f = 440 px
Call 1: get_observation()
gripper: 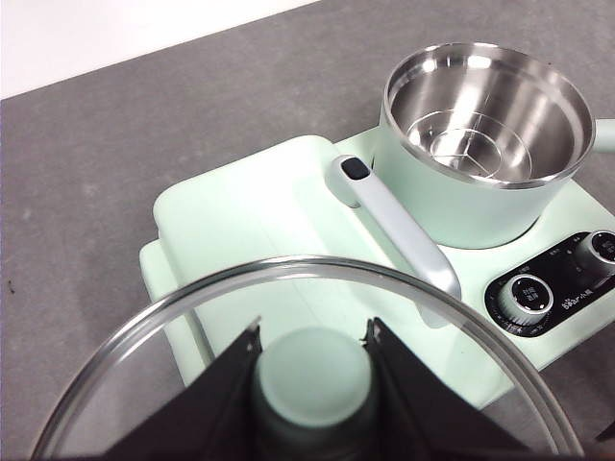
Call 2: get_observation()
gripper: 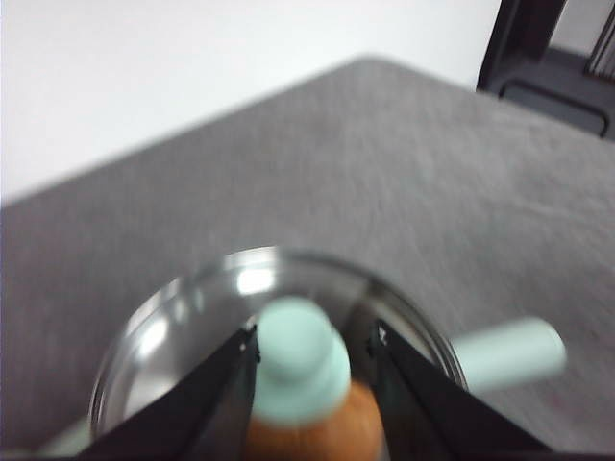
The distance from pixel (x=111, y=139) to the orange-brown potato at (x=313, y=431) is 47.1 cm.
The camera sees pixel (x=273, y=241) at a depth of 45.4 cm.
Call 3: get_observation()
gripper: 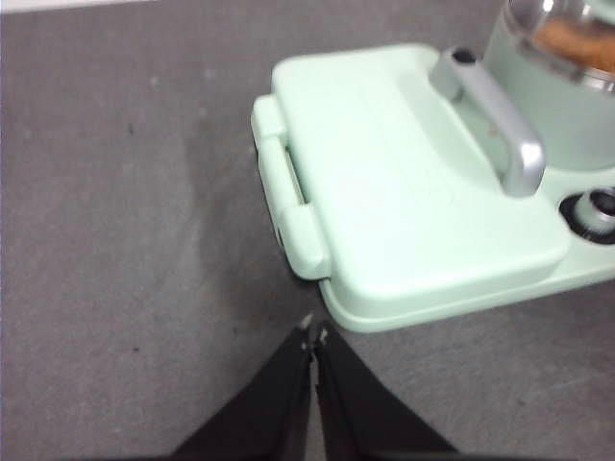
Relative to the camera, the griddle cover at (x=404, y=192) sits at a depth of 30.8 cm.
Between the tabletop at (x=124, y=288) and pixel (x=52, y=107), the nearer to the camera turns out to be the tabletop at (x=124, y=288).
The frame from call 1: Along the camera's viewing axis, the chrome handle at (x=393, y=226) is 29.0 cm out.
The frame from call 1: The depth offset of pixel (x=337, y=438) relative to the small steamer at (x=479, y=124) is -30.5 cm.
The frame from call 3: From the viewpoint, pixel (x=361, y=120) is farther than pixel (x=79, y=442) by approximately 6.3 cm.
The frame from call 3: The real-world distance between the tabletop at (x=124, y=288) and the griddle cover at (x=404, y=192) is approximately 23.3 cm.
